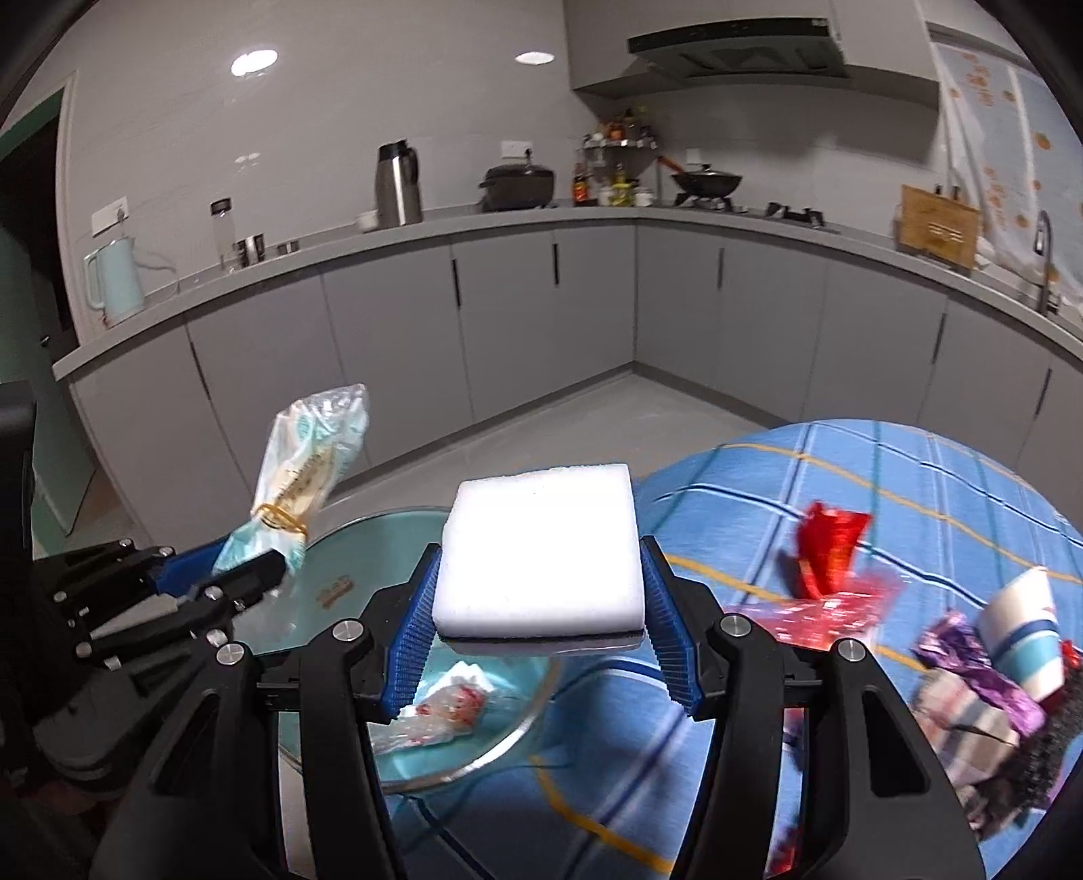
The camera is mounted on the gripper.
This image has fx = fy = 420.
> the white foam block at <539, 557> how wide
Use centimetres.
Around 5.3 cm, I'd say.
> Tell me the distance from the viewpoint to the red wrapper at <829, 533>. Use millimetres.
Around 179 mm.
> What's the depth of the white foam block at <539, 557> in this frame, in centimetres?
About 10.7 cm.
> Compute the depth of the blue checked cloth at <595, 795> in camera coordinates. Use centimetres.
12.3 cm or so.
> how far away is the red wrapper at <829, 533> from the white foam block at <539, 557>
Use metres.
Somewhere around 0.171 m.
